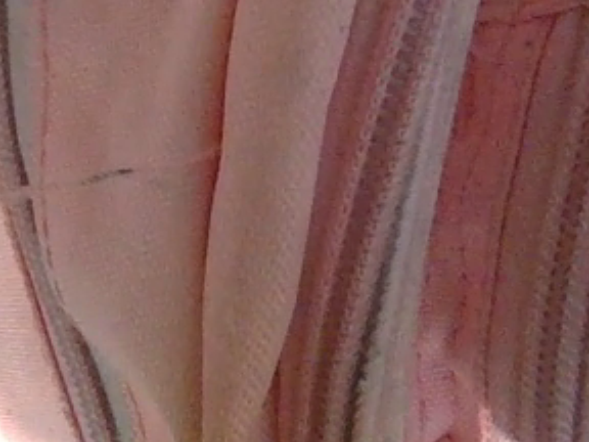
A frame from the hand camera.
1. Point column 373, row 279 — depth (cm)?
~9 centimetres
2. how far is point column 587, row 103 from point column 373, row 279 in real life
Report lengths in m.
~0.04 metres
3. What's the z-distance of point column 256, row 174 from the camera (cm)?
~8 centimetres
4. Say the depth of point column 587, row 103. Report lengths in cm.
~10 centimetres
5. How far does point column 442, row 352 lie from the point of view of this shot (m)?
~0.12 metres
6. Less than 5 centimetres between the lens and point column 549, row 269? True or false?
False
